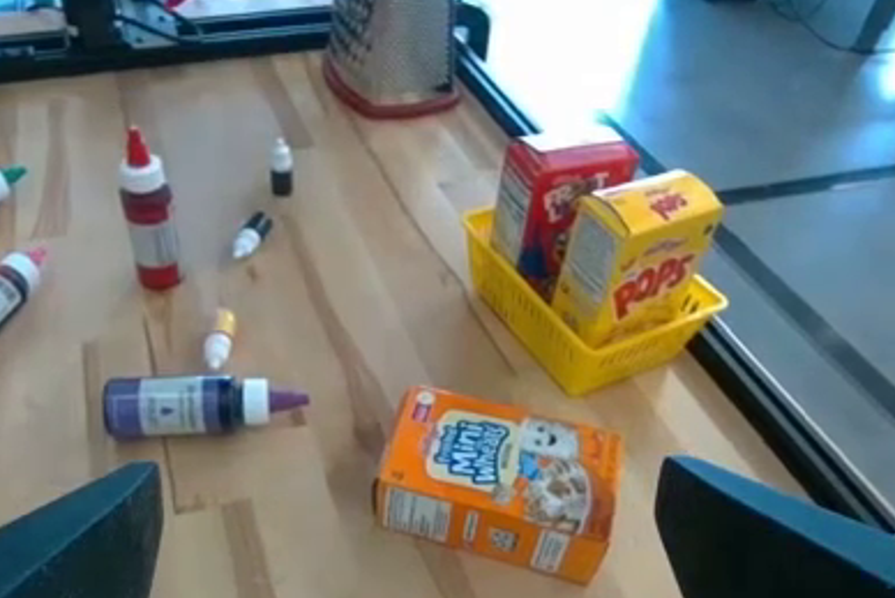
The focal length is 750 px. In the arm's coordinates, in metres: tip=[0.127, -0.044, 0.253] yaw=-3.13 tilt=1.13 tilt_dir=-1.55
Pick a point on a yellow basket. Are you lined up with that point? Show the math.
Yellow basket: at (566, 331)
Going straight down, the gripper lands: below the image
Gap right in the image ≈ 0.114 m
Gap up in the image ≈ 0.275 m
Image right, in the arm's axes = (cos(yaw), sin(yaw)) = (cos(-3.13), sin(-3.13)) = (-1.000, -0.012)
Image up, in the arm's axes = (-sin(yaw), cos(yaw)) = (0.012, -1.000)
Move = gap right × image right + gap up × image up = 0.114 × (-1.000, -0.012) + 0.275 × (0.012, -1.000) = (-0.111, -0.276) m
New position = tip + move = (0.127, -0.044) + (-0.111, -0.276) = (0.016, -0.320) m
Length of the move = √((-0.111)² + (-0.276)²) = 0.297 m
Lined up (within 0.02 m)? 0.297 ≥ 0.02, so no
